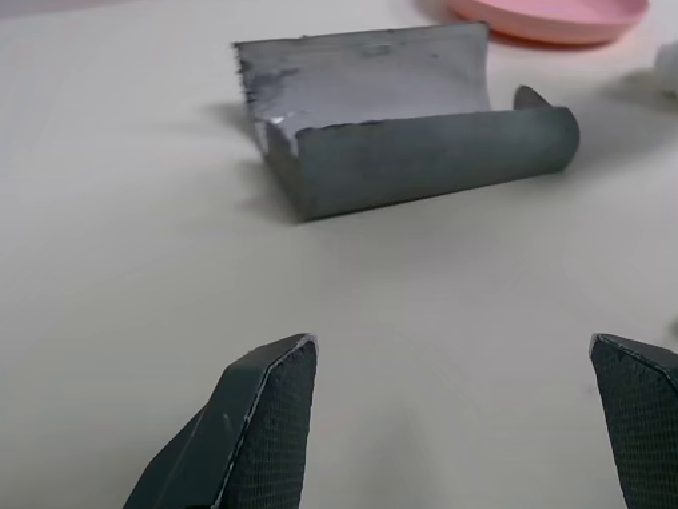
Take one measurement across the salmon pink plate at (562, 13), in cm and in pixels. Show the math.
Real size ≈ 16.0 cm
Edge pixels: (459, 13), (645, 13)
Apparent size = 645 - 459 = 186 px
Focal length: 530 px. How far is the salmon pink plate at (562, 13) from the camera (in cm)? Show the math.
Depth = focal length · real size / apparent size = 530 · 16.0 / 186 = 45.6 cm
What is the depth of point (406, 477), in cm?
15.7
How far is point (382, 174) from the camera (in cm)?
25.1
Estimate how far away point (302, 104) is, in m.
0.303
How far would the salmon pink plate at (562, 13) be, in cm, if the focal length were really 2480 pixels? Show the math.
Depth = focal length · real size / apparent size = 2480 · 16.0 / 186 = 213.3 cm
